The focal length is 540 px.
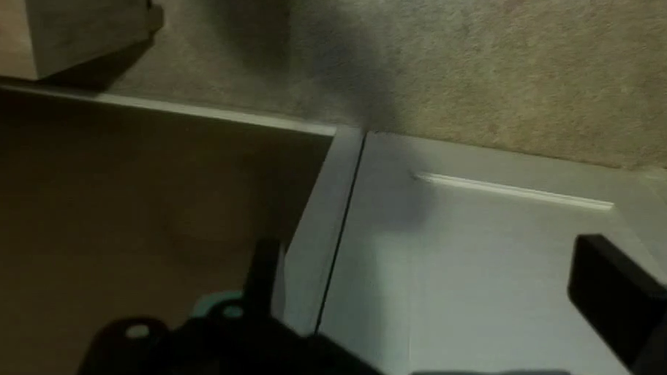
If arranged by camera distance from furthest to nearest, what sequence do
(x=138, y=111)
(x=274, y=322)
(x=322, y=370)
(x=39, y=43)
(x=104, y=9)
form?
1. (x=138, y=111)
2. (x=104, y=9)
3. (x=39, y=43)
4. (x=274, y=322)
5. (x=322, y=370)

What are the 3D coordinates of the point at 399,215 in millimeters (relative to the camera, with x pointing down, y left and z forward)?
(48, -113, 917)

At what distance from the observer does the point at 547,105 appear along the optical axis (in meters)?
1.187

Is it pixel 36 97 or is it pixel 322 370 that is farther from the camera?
pixel 36 97

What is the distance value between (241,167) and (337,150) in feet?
0.727

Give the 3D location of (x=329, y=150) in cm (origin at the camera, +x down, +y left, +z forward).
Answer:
(-7.8, 0.9, 115.4)

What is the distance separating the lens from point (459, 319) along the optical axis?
0.678 meters

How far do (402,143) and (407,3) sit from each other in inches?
11.99

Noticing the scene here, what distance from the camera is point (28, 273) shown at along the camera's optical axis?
678mm

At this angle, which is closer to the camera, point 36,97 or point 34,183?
point 34,183

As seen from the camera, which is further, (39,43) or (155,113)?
(155,113)

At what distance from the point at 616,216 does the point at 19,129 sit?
1.192m

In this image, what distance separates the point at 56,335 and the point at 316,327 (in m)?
0.287

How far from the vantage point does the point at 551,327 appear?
2.244 ft

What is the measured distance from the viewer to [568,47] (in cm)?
113.1

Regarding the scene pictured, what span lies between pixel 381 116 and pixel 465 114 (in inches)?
7.51

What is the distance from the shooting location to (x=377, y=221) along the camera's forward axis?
0.886 metres

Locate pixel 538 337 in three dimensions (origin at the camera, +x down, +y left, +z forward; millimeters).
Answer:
(186, -253, 663)

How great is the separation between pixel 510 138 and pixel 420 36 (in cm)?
31.2

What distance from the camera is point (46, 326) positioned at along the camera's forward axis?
0.597 m

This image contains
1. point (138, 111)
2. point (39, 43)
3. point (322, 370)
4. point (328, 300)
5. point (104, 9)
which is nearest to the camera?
point (322, 370)

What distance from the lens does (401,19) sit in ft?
3.796

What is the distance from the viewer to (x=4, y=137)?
3.488ft
